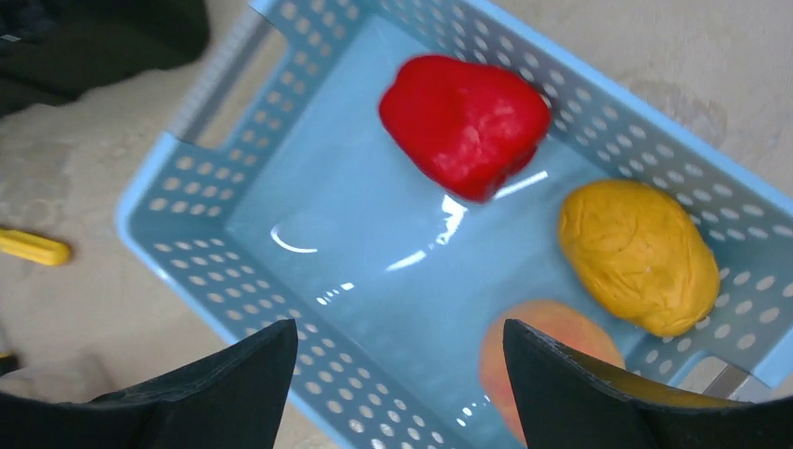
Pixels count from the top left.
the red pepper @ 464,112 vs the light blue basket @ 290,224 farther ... the light blue basket
